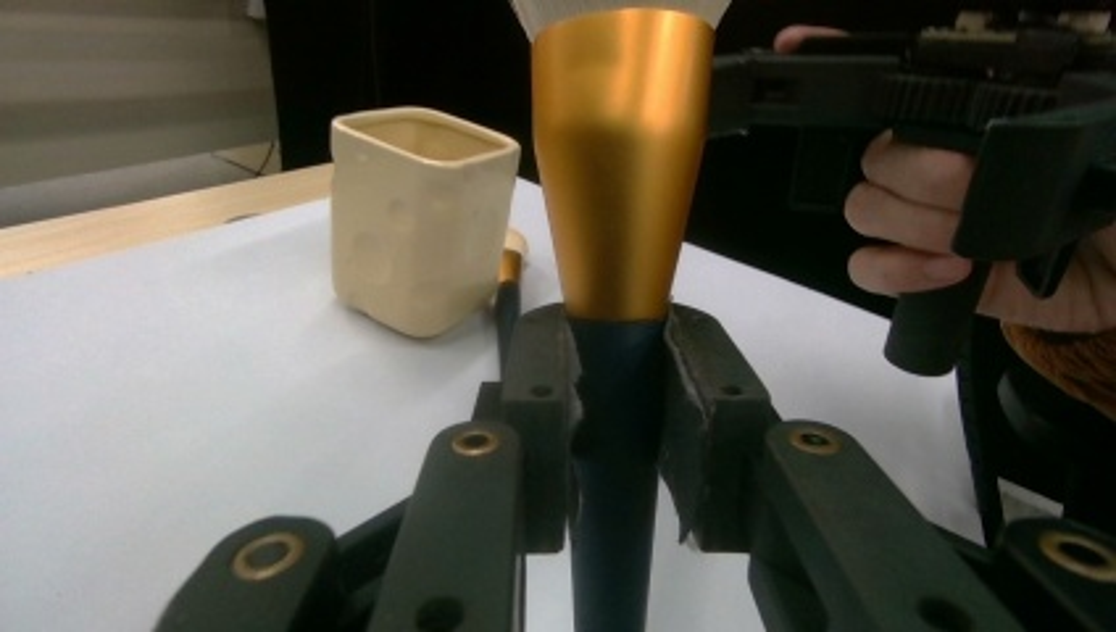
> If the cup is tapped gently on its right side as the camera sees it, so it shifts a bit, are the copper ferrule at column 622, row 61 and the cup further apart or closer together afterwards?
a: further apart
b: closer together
a
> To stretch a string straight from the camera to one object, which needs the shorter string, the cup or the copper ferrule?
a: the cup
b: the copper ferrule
b
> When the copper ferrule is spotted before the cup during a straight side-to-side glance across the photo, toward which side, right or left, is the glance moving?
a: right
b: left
b
